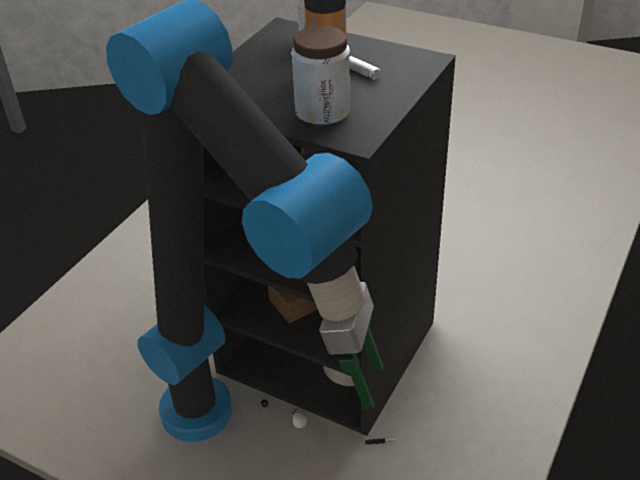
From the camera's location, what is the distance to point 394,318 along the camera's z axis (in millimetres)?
1399

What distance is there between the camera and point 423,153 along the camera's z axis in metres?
1.272

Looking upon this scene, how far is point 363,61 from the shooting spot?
4.164ft

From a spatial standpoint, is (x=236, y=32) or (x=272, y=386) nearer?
(x=272, y=386)

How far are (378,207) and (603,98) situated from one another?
4.639 feet

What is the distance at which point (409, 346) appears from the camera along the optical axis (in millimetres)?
1549

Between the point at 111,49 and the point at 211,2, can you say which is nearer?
the point at 111,49

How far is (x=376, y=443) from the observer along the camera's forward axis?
144.6 cm

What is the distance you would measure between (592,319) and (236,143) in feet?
3.416

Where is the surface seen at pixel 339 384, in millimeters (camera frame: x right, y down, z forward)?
(37, 276, 1541)

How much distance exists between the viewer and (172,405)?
58.58 inches

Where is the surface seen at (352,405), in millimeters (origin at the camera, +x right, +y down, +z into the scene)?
(60, 308, 1503)

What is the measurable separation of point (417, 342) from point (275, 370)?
28.5 centimetres

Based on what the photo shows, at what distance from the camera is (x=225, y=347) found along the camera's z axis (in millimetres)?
1567

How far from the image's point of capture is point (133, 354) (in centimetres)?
163.3

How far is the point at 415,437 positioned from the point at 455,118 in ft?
3.549

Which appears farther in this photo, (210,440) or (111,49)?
(210,440)
